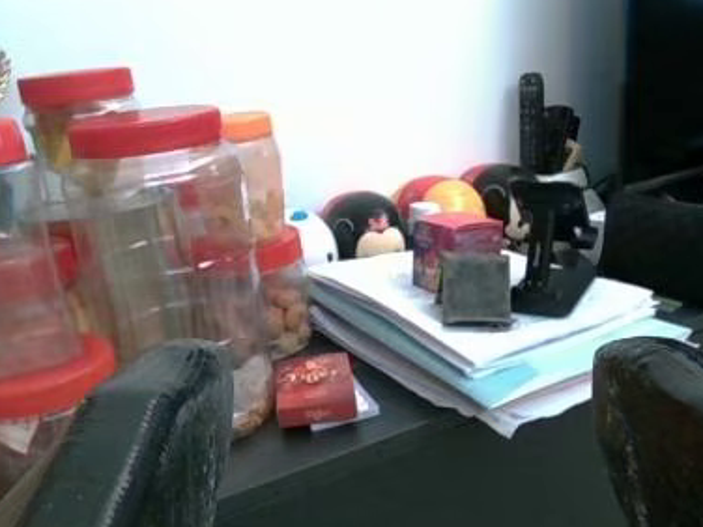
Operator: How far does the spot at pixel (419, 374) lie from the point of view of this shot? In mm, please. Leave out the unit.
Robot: 663
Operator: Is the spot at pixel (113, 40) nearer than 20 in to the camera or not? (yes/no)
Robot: no
